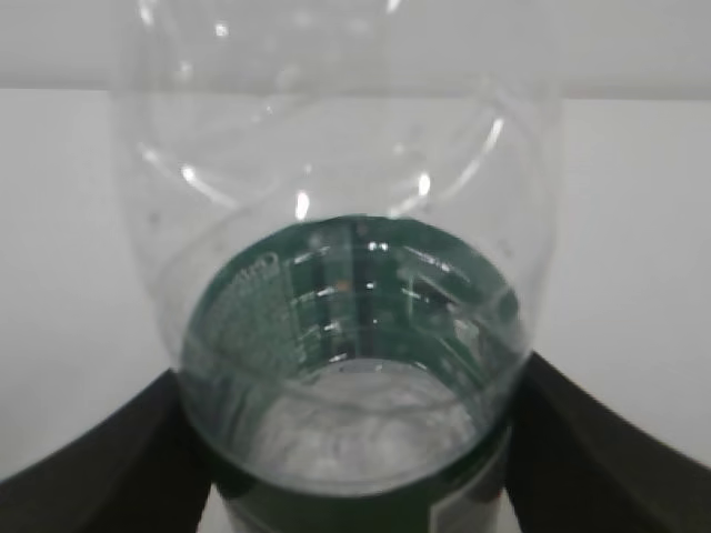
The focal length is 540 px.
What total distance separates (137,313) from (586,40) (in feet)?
0.969

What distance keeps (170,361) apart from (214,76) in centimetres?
24.5

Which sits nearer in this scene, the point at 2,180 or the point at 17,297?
the point at 17,297

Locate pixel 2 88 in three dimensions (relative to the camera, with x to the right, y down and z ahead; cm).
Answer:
(-27.1, -12.1, 41.8)

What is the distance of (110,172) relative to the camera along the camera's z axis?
30.1 cm

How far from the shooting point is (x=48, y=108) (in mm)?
373

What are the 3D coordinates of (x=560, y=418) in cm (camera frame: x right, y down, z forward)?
(3.1, 2.7, 8.5)

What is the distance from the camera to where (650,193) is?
0.253 m

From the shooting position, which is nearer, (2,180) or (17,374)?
(17,374)

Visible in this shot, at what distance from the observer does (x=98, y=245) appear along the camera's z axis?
0.247 m

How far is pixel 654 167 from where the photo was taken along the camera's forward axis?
27.1 cm

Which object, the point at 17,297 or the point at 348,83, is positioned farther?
the point at 348,83

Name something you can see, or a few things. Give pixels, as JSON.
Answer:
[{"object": "little water", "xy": [368, 432]}]

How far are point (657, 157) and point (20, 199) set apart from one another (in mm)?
324

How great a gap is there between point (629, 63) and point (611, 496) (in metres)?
0.332

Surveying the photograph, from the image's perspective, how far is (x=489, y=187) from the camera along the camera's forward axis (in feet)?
0.894

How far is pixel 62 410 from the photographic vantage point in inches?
6.97

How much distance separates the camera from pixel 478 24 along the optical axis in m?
0.336
